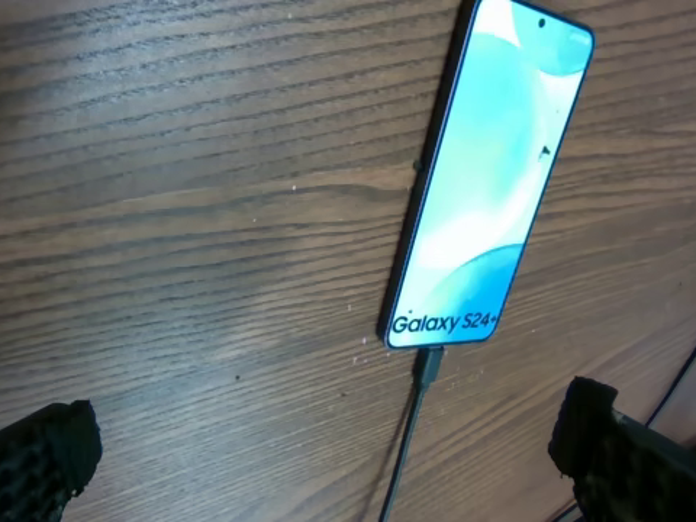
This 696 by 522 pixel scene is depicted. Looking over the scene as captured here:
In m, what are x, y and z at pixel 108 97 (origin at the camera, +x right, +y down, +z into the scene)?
(-0.071, -0.048, 0.134)

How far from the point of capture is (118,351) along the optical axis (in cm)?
16.5

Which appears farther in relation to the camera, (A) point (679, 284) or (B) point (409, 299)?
(A) point (679, 284)

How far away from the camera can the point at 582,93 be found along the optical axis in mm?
239

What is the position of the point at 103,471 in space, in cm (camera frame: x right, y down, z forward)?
(-9.8, 8.5, 18.0)

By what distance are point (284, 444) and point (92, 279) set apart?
12.4cm

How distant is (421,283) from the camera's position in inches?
8.69

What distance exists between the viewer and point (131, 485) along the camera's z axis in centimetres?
18.9

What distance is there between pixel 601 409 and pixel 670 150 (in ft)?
0.912

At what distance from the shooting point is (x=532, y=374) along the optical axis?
0.317m

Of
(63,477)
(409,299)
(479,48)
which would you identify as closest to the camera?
(63,477)

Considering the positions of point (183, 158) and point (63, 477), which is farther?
point (183, 158)

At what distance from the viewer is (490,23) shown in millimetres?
187

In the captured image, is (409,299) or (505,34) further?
(409,299)

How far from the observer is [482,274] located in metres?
0.239

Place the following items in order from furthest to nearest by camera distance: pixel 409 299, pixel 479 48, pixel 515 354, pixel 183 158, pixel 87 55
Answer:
1. pixel 515 354
2. pixel 409 299
3. pixel 479 48
4. pixel 183 158
5. pixel 87 55

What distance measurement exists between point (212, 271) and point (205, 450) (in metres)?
0.086

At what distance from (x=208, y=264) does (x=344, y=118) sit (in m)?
0.075

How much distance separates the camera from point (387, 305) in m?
0.222

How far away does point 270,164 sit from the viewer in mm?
169

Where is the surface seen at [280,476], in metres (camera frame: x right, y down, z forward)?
(-0.034, 0.108, 0.232)

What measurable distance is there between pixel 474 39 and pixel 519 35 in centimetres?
2.3

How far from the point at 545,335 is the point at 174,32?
0.270 m
